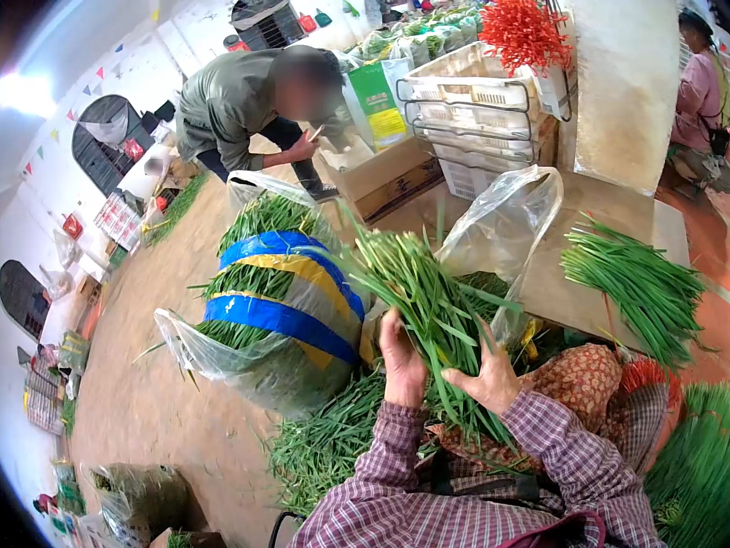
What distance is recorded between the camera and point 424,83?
0.756m

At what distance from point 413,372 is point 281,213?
474 millimetres

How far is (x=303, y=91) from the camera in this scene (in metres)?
0.819

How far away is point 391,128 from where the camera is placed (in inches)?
46.38

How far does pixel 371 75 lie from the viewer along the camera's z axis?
3.476 feet

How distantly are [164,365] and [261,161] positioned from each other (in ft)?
4.862

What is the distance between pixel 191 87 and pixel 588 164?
4.726 ft

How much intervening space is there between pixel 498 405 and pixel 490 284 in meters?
0.670

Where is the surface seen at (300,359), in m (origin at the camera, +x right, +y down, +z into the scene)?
(-0.145, 0.188, 0.592)

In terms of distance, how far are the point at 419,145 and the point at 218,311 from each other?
0.972m

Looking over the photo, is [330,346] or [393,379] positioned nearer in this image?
[393,379]

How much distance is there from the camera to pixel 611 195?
54.1 centimetres

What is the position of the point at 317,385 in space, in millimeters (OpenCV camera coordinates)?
(-129, 292, 695)

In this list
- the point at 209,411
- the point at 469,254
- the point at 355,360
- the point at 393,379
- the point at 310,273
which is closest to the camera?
the point at 393,379

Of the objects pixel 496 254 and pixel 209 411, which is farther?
pixel 209 411

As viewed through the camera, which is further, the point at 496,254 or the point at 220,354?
the point at 496,254

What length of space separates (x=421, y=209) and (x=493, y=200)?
74.4cm

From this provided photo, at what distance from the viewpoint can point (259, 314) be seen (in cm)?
54.2

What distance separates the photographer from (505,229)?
2.004 feet

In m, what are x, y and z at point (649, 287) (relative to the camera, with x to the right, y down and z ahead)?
(0.538, 0.025, 0.325)

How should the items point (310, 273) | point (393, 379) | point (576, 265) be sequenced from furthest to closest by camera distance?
point (310, 273), point (576, 265), point (393, 379)

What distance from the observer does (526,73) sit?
0.535 metres

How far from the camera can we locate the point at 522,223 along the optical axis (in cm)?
61.9
